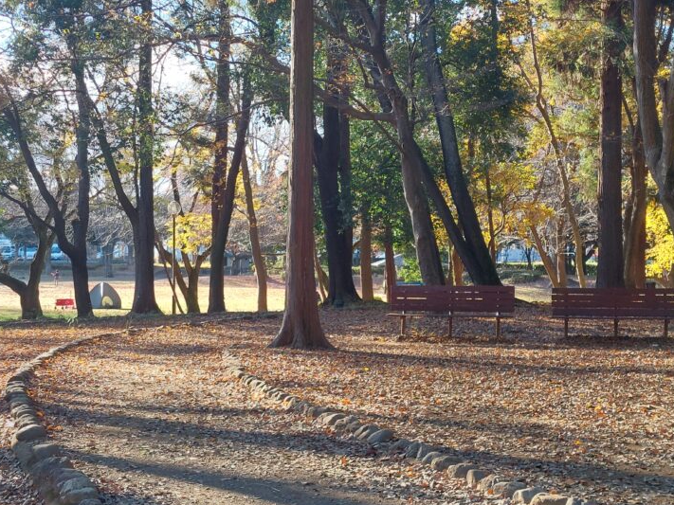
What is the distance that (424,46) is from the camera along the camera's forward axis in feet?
59.1

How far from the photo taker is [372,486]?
5.67 m

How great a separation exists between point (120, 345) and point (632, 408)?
28.4ft

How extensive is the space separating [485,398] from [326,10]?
11.1m

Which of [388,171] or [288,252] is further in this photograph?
[388,171]

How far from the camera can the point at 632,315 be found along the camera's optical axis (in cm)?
1299

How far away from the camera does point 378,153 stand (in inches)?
998

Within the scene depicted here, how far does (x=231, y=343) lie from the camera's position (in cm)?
1395

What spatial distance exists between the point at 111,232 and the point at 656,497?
38.2 meters

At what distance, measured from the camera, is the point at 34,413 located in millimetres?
7752

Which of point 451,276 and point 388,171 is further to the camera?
point 451,276

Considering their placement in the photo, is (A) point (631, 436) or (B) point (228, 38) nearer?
(A) point (631, 436)

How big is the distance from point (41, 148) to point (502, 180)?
14275 millimetres

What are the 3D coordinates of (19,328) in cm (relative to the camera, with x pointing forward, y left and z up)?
(1830, 660, -158)

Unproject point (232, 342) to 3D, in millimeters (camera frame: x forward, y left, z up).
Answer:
(14107, 1671, -1443)

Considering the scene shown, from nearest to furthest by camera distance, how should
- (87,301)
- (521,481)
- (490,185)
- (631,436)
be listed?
(521,481), (631,436), (87,301), (490,185)

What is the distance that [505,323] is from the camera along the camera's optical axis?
1597 cm

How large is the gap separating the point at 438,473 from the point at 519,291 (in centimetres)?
3839

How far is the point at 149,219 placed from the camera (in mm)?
23703

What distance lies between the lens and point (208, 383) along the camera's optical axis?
391 inches

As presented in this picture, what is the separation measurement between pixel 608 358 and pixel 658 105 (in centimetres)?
1663

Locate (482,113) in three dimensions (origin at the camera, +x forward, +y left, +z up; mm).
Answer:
(19239, -3201, 3055)

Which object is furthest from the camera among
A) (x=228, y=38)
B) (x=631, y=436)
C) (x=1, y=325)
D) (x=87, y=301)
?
(x=87, y=301)
